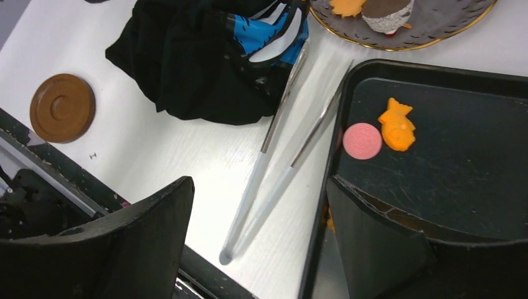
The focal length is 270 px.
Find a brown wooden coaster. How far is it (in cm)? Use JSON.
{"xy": [63, 102], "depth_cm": 41.4}
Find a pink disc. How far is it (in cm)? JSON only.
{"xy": [362, 138], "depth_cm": 32.5}
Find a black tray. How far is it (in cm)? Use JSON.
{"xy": [428, 202], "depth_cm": 30.8}
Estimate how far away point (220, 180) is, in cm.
35.9
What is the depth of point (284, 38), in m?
0.290
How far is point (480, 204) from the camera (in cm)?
29.8
